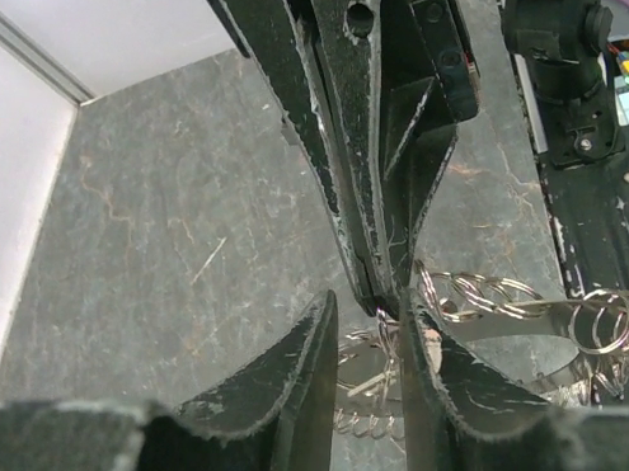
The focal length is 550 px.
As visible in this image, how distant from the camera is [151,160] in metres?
0.820

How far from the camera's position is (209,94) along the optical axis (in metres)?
0.835

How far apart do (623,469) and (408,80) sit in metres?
0.166

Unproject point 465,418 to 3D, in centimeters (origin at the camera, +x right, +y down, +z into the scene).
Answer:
(1.9, 2.3, 6.8)

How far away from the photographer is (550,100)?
0.543 m

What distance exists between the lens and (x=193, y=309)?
65.0cm

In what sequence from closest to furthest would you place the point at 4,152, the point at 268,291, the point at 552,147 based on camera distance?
the point at 552,147 < the point at 268,291 < the point at 4,152

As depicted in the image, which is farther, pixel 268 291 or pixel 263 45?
pixel 268 291

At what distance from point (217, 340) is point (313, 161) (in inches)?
19.21

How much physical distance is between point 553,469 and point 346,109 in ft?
0.418

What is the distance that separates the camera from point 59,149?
947 millimetres

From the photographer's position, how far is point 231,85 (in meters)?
0.824

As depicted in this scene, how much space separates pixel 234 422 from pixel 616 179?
51.6cm

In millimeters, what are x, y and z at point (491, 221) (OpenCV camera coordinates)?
(176, -14, 531)

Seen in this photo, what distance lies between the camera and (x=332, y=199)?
155 mm

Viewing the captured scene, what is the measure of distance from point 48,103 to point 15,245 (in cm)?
26.1

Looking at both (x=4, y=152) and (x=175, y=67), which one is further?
(x=175, y=67)

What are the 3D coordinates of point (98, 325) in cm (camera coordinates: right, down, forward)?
(-26.3, 11.1, 70.8)

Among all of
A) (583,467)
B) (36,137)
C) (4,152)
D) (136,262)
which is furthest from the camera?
(36,137)

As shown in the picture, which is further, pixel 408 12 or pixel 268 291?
pixel 268 291

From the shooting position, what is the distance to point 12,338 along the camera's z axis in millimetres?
770

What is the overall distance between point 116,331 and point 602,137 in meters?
0.586

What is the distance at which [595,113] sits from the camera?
51.8 cm
